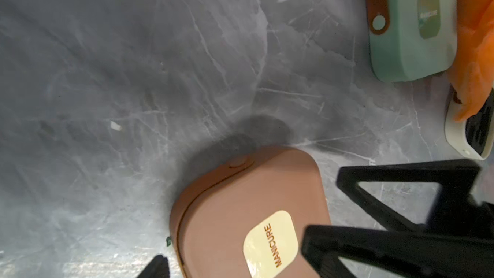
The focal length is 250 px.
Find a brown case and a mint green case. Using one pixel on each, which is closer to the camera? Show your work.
Brown case: pixel (251, 241), depth ≈ 15.0 cm
Mint green case: pixel (411, 13), depth ≈ 21.7 cm
Comparison: 15.0 < 21.7
Answer: brown case
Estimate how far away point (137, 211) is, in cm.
14.5
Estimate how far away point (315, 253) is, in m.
0.104
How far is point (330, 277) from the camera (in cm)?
8.4
